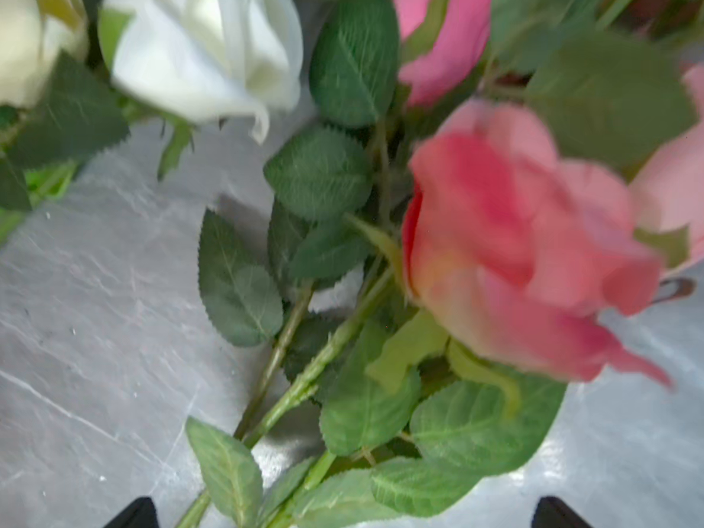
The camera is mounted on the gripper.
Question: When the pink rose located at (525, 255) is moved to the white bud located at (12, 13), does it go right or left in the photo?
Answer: left

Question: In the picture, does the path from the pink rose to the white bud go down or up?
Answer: up

